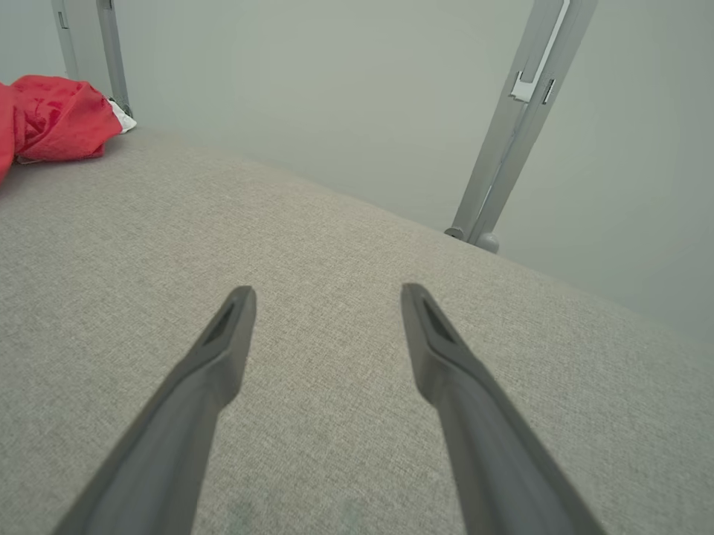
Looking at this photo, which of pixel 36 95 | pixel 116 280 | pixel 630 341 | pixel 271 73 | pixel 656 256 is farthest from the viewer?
pixel 271 73

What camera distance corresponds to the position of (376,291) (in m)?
0.27

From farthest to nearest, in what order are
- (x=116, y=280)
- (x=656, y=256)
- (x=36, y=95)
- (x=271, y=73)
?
(x=271, y=73) > (x=656, y=256) > (x=36, y=95) > (x=116, y=280)

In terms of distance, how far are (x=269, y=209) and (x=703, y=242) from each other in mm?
562

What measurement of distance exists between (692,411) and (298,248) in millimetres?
287

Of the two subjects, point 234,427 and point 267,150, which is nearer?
point 234,427

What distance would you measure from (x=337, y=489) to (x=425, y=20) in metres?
0.61

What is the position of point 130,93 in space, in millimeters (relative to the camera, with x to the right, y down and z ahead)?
(-581, -449, 863)

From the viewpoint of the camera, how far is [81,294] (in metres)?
0.22

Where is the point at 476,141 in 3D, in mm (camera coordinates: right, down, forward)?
(182, -195, 583)

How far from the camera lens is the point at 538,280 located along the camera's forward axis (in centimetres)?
33.6

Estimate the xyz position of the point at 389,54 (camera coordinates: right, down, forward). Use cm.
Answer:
(5.1, -33.9, 58.1)

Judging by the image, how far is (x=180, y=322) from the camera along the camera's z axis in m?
0.22

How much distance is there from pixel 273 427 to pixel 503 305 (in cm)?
19.7

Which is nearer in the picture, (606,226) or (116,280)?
(116,280)

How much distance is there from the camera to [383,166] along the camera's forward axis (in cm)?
66.5

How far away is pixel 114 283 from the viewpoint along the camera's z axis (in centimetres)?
23.6

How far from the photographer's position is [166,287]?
240 millimetres

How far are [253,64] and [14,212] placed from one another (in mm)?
542

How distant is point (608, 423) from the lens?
22.2cm

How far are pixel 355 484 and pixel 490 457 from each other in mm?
122

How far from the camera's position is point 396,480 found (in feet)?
0.56

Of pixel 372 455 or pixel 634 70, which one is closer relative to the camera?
pixel 372 455
